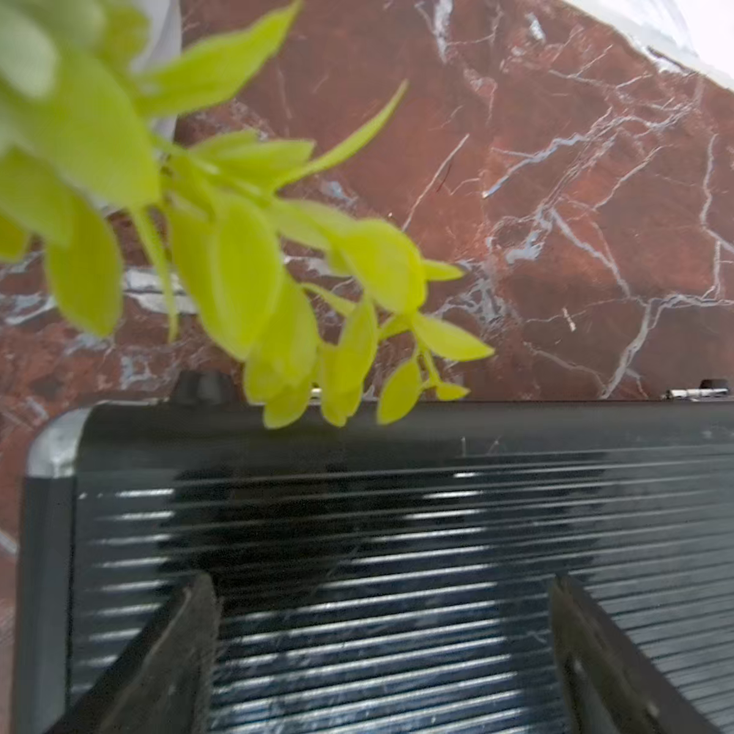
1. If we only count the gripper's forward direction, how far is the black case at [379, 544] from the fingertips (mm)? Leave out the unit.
18
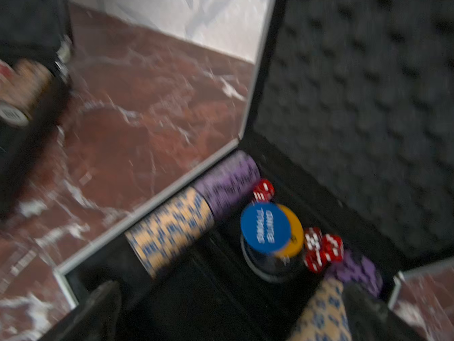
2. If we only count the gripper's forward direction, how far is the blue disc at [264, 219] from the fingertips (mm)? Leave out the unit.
115
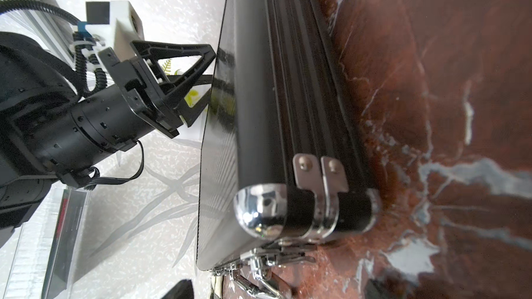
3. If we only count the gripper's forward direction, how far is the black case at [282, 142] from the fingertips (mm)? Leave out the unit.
11
